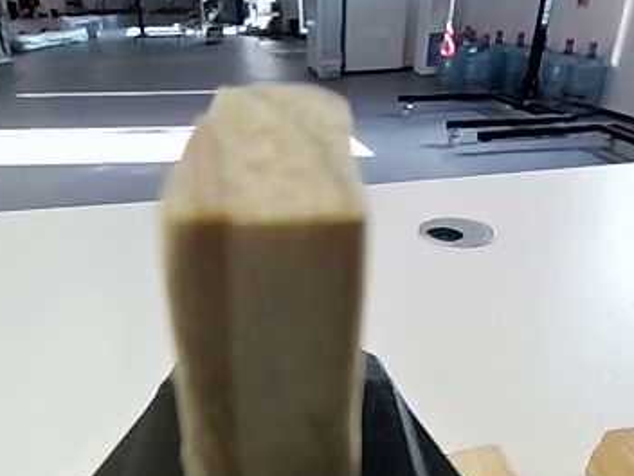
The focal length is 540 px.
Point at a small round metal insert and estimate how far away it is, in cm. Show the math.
Pixel: (443, 231)
Edges: (420, 233), (492, 233)
Apparent size = 492 - 420 = 72 px
Physical size ≈ 5.7 cm
Distance = focal length * physical size / apparent size = 540 * 5.7 / 72 = 42.8 cm
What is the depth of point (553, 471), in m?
0.228
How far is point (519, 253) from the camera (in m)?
0.403
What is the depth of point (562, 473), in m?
0.227
